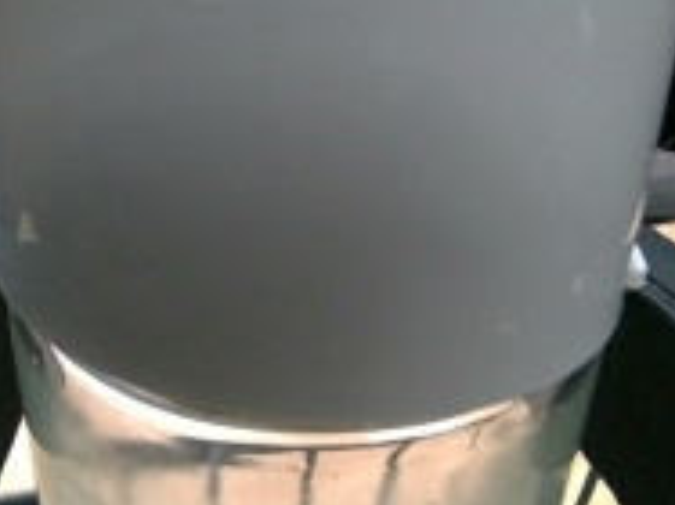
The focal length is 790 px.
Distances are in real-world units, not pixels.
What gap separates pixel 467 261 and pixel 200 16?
24mm

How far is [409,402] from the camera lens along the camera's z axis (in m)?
0.058

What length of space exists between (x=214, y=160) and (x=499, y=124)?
0.018 metres

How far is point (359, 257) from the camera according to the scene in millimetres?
51

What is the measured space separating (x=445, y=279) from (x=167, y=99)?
2.2cm

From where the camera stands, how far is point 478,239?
0.176ft

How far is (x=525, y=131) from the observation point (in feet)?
0.168

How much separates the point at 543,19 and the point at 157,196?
0.026 m

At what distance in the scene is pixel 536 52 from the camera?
0.160ft

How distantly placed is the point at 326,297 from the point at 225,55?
17 mm

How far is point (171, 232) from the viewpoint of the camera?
0.051 metres

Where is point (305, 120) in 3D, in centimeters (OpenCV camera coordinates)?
(-0.2, -0.8, 4.7)

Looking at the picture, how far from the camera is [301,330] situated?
0.175ft

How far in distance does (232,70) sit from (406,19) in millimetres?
10

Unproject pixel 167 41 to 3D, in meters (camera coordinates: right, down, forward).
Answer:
(-0.010, -0.013, 0.045)

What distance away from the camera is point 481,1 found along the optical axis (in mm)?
46

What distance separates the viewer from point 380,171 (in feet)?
0.160

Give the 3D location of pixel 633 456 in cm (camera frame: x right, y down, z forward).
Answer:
(2.9, 2.0, 8.7)
